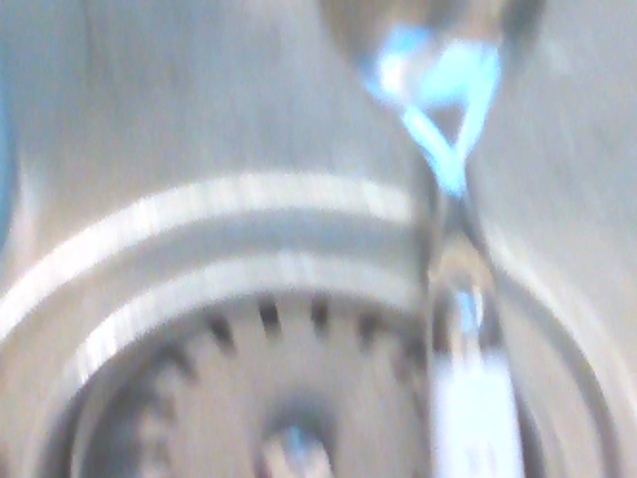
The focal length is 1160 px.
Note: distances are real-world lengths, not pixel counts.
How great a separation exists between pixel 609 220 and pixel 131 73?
0.273ft

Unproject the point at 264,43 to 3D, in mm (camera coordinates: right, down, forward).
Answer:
(-9, -32, 189)

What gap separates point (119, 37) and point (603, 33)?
7.8 cm

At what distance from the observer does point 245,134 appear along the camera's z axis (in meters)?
0.194

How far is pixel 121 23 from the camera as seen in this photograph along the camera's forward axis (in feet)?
0.620

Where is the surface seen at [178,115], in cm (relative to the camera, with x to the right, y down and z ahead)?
(-2.3, -2.0, 19.3)

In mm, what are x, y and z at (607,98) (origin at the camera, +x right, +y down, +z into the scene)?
(48, -23, 188)

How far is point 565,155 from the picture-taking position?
191 mm

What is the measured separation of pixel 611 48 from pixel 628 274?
0.039 m

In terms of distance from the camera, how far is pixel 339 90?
0.626ft

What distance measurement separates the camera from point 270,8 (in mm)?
188

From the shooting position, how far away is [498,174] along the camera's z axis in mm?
192

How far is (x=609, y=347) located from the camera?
19.9cm

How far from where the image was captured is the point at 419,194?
195 millimetres

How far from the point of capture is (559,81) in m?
0.188
